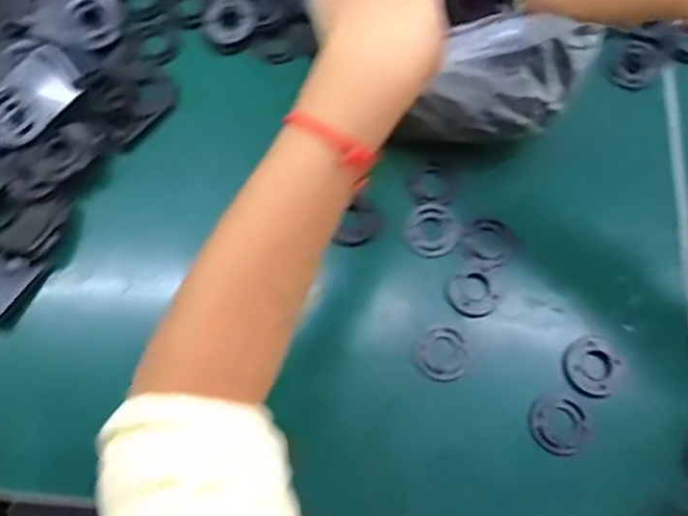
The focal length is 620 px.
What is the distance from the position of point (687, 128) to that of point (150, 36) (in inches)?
19.40

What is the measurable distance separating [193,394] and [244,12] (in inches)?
15.21

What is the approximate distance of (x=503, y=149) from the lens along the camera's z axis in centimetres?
53.0

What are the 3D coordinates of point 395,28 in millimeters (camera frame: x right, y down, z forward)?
(27, -118, 320)

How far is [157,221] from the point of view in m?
0.563

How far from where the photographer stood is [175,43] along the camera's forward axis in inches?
22.66

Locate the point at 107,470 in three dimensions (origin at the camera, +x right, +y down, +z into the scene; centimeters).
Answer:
(-11.5, 10.3, 30.1)

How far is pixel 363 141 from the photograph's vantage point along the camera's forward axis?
31.0 centimetres

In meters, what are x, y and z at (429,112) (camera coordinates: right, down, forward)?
(0.069, -0.117, 0.502)

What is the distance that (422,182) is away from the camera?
0.523 meters

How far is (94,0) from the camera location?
0.555 metres

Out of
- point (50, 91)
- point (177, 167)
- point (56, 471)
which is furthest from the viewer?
point (177, 167)

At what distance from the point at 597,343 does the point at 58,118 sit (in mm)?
468

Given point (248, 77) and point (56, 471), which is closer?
point (56, 471)

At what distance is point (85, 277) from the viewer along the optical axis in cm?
51.2

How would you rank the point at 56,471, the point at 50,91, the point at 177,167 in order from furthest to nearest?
1. the point at 177,167
2. the point at 50,91
3. the point at 56,471

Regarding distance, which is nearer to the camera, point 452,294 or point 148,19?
point 452,294

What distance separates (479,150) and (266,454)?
0.333 m

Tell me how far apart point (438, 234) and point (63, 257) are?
1.007ft

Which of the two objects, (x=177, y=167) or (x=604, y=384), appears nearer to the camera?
(x=604, y=384)

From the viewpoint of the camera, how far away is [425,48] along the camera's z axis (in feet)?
1.038

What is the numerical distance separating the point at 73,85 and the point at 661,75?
504 mm

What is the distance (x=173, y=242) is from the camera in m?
0.573
